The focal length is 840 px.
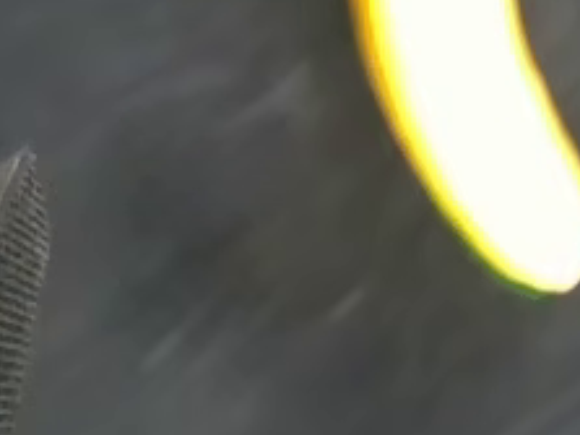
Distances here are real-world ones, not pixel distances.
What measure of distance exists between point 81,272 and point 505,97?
13.4 centimetres

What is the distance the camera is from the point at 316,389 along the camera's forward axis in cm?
28.3

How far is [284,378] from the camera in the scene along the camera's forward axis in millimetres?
276

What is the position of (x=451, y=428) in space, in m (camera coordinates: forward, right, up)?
(0.317, 0.060, -0.079)

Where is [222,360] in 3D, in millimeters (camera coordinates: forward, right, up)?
(263, -21, -45)

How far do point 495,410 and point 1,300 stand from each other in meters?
0.254

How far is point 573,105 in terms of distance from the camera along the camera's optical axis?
0.290 meters

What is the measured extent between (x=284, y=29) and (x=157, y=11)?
0.122 ft

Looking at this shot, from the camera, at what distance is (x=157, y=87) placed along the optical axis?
22.6cm

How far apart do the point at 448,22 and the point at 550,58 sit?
0.061 metres

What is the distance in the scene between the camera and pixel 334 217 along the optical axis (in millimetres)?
263

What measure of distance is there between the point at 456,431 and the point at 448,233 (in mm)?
83

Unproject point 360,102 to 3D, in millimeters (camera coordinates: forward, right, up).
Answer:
(254, 21, 35)

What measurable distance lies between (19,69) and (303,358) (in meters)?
0.129

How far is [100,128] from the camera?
0.731 ft

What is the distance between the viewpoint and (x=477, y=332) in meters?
0.306

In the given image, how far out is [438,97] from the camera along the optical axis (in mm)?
243

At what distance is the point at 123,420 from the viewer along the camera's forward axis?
0.835 ft
